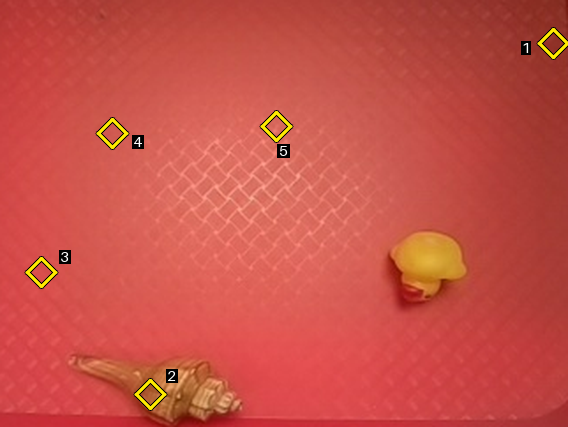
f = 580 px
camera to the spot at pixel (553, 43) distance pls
32.5 cm
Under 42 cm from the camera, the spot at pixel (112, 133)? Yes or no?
Yes
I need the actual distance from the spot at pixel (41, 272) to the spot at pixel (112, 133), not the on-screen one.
7.9 cm
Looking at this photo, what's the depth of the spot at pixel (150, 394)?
25.8 cm
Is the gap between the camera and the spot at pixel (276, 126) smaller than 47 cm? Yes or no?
Yes
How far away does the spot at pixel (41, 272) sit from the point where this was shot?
27.5 cm
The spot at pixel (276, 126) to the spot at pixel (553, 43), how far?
15.3 cm
